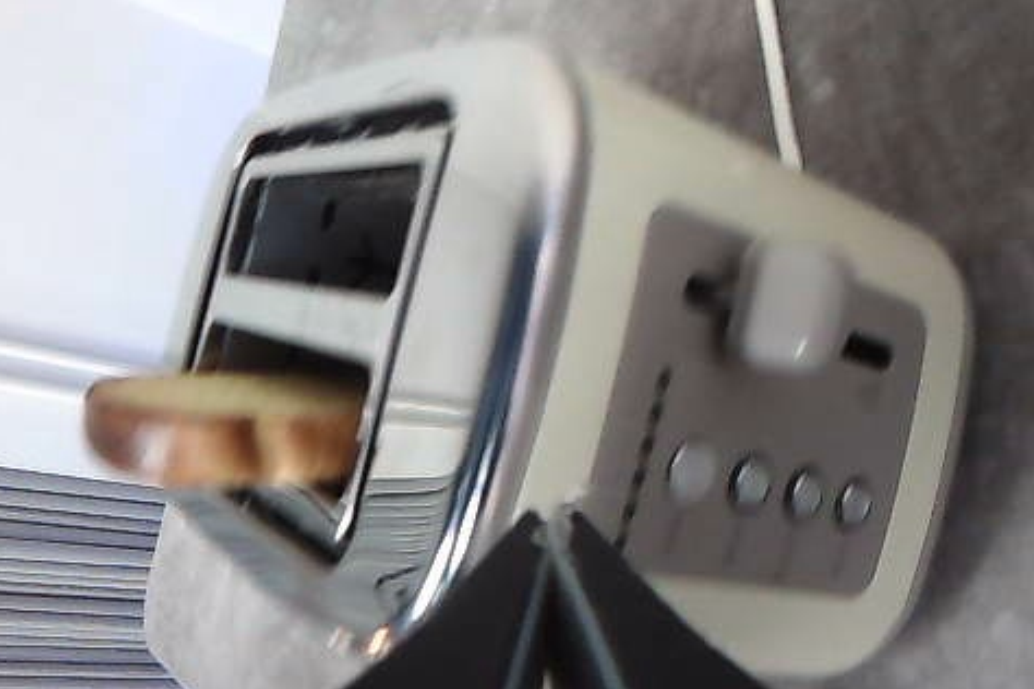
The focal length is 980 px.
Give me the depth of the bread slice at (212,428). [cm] About 25.5 centimeters.
